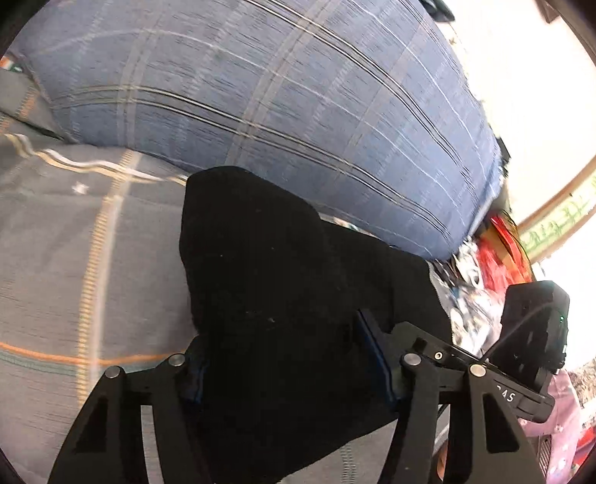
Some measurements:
Looking at the spot at pixel (321,87) and the spot at pixel (241,288), what sits nearer the lens is the spot at pixel (241,288).
distance from the spot at pixel (321,87) to the spot at pixel (241,288) is roughly 11 inches
Measured from the camera, the closer of the spot at pixel (165,411) and the spot at pixel (370,126) is the spot at pixel (165,411).
From where the picture was taken, the spot at pixel (464,245) is about 29 inches away.
Looking at the spot at pixel (131,365) and the spot at pixel (377,223), the camera sits closer to the spot at pixel (131,365).
The segment joining the spot at pixel (377,223) and the spot at pixel (464,245) has a length of 21 inches.
The distance of the spot at pixel (370,126) from the spot at pixel (165,411) is about 15 inches.
